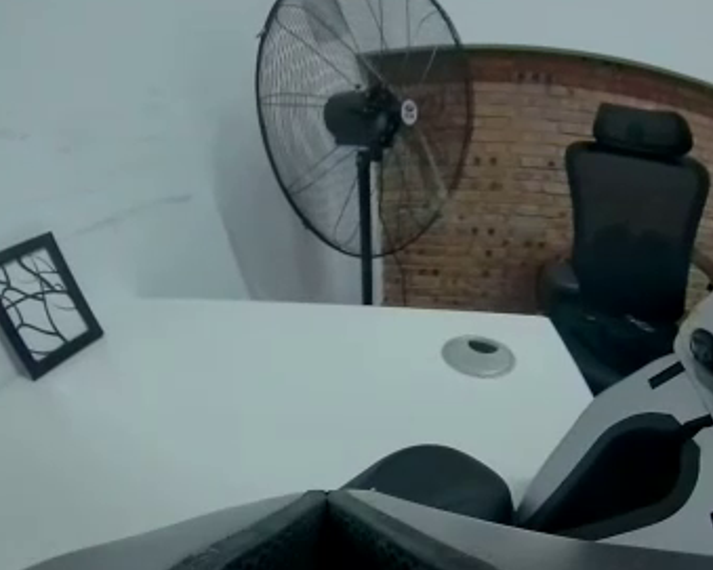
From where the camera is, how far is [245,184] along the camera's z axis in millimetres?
784

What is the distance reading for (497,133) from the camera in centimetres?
143.0

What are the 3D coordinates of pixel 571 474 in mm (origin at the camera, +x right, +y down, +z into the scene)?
(97, 78, 112)

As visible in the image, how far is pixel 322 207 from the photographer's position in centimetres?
78.1

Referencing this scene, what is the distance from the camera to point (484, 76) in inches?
52.51

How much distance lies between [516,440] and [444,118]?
1195mm

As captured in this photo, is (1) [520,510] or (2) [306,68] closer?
(1) [520,510]

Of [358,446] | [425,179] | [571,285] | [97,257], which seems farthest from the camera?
[425,179]

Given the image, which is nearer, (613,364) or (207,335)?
(207,335)

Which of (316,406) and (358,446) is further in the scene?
(316,406)

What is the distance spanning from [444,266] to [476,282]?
20.0 cm

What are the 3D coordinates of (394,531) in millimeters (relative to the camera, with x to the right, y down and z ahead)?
(12, 63, 68)

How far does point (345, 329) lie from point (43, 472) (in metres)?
0.313

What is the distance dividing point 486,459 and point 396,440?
0.061 m

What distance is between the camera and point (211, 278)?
649 mm

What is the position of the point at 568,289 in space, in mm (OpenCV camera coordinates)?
(678, -4, 940)

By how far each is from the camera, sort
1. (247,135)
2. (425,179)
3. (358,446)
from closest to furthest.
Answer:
(358,446) < (247,135) < (425,179)

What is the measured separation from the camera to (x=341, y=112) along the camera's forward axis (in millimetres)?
821

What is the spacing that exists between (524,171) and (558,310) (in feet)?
2.715

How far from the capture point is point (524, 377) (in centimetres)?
25.5

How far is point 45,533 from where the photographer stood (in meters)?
0.106

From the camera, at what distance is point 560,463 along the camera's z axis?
0.119 metres

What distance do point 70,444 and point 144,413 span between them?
7.0 centimetres
